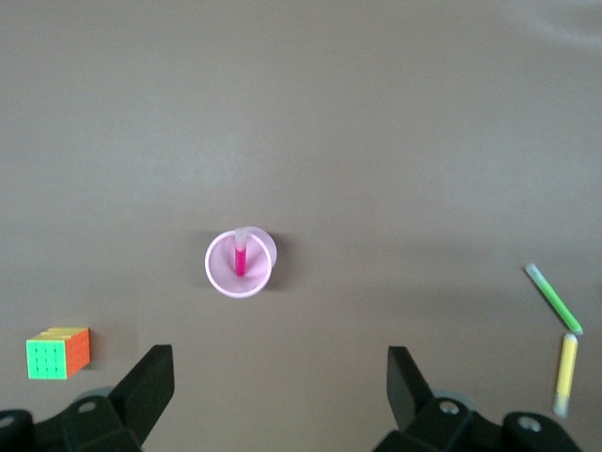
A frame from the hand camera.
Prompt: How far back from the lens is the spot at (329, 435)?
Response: about 23.9 inches

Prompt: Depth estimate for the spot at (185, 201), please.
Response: about 22.9 inches

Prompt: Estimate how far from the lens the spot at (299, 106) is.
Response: about 22.2 inches

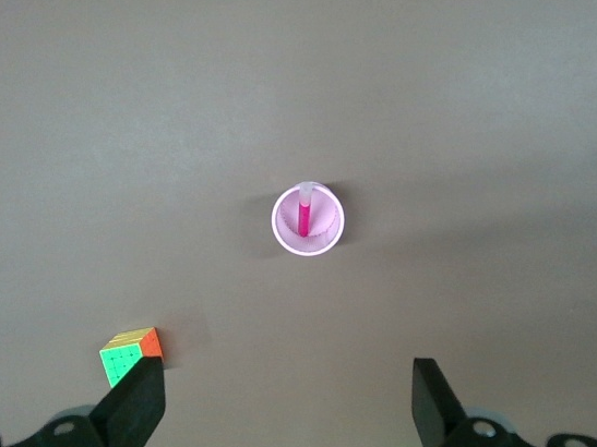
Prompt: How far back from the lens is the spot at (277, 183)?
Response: about 24.4 inches

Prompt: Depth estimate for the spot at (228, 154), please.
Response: about 24.2 inches

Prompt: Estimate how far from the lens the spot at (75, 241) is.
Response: about 25.4 inches

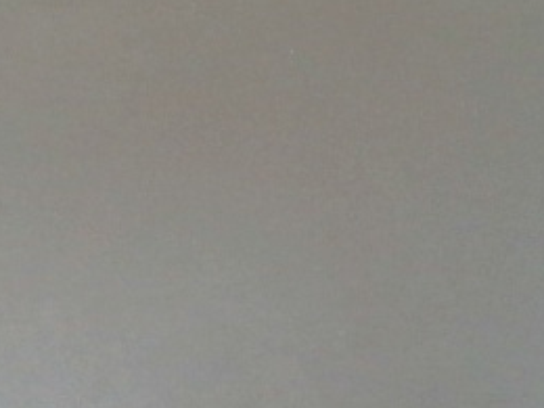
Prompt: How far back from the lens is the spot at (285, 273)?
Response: about 15.0 inches

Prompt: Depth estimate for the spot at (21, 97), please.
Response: about 16.7 inches

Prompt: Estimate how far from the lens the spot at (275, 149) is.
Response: about 15.8 inches

